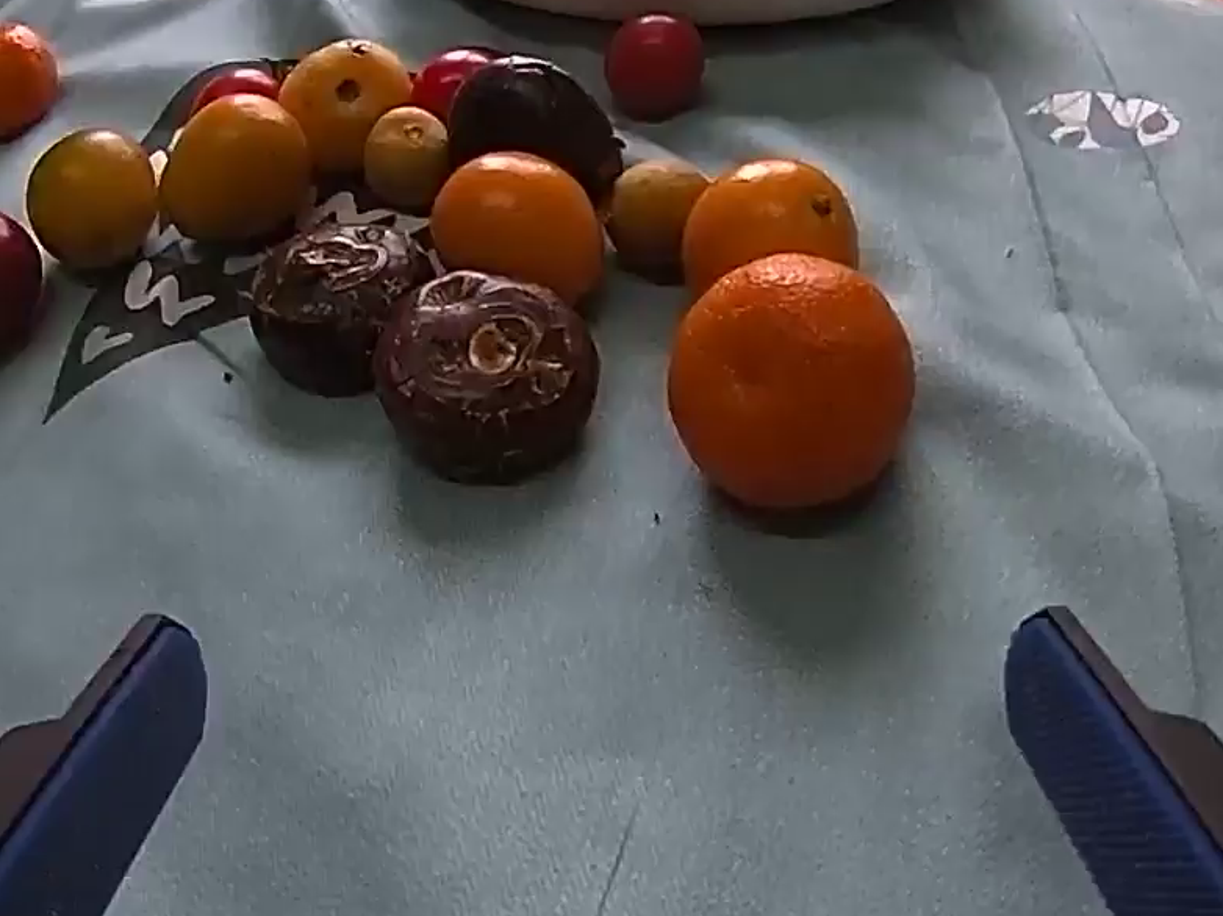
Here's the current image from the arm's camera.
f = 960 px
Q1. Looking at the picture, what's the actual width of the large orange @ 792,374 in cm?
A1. 4.3 centimetres.

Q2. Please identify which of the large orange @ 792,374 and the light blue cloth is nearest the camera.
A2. The light blue cloth.

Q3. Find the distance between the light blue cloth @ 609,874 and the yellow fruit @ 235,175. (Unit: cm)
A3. 18.6 centimetres.

